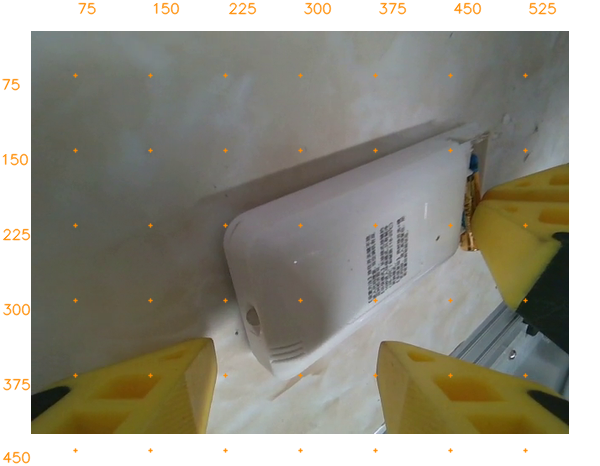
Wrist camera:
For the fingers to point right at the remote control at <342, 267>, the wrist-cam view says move up.
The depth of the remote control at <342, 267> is 9.7 cm.
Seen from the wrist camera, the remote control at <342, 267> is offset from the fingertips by 1.3 cm right.
